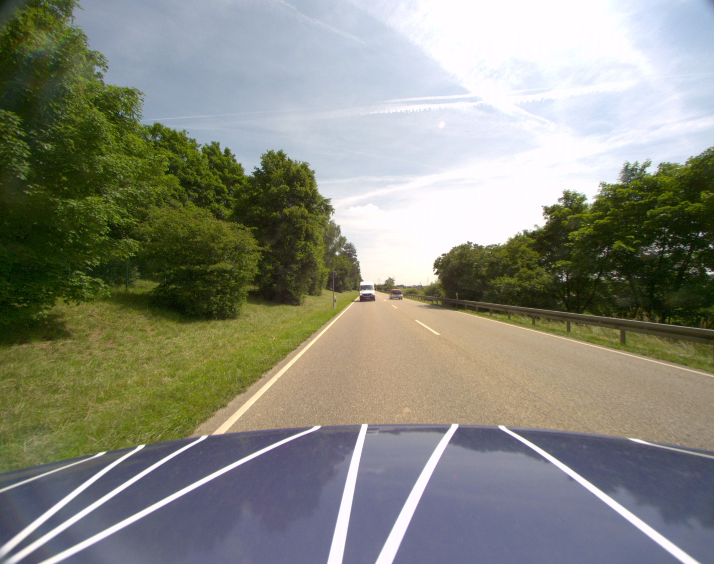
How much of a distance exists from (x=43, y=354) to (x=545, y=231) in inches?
1145

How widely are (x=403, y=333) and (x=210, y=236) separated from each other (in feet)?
32.1

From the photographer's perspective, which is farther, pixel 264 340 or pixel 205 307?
pixel 205 307

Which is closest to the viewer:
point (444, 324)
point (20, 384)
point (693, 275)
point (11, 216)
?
point (20, 384)

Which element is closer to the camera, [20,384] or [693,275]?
[20,384]

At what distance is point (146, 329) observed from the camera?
1003 cm

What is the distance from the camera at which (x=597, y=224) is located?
57.1 feet

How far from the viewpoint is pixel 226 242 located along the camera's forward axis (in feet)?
43.4

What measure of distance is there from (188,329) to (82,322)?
299cm

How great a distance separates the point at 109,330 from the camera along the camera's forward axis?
29.7 ft

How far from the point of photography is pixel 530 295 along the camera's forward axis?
18492mm

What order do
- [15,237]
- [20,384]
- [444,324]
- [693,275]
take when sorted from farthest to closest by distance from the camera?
[693,275] > [444,324] > [15,237] > [20,384]

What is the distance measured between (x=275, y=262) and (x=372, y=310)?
33.8ft

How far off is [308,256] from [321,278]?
20849 mm

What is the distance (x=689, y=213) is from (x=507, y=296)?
29.7 ft

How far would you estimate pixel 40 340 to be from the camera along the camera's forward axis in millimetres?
7238

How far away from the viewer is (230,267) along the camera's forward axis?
42.9 feet

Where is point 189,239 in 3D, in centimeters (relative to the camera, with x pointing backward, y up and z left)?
(-1217, 186, 741)

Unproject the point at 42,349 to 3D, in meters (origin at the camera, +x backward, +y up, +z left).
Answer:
(-6.91, -1.71, 7.90)

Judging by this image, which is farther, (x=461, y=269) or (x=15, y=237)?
(x=461, y=269)

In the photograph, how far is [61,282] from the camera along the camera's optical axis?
697 cm

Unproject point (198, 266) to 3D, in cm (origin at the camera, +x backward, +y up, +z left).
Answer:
(-1276, 69, 740)

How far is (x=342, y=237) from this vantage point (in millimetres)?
54238
